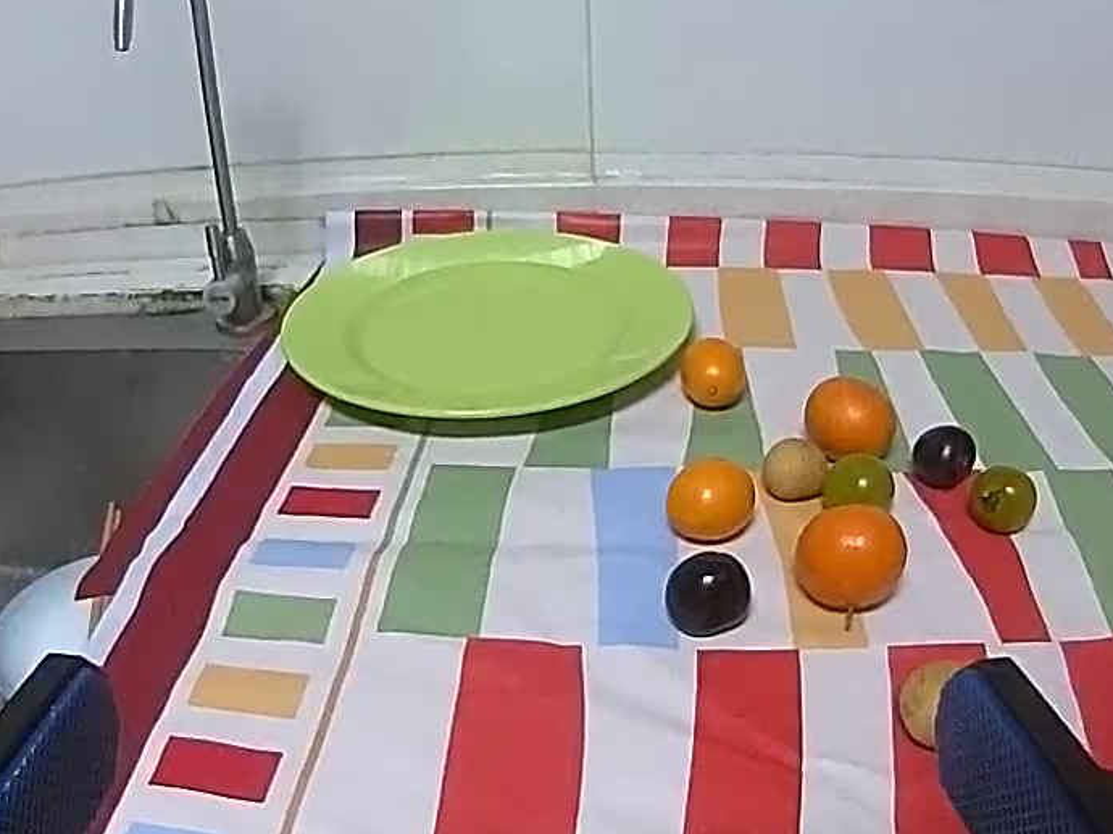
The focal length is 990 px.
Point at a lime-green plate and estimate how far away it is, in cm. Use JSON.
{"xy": [444, 325], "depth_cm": 54.7}
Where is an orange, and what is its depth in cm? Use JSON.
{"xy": [713, 492], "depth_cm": 37.1}
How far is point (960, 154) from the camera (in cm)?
61.3
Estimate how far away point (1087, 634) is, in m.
0.315
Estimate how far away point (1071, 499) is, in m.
0.385
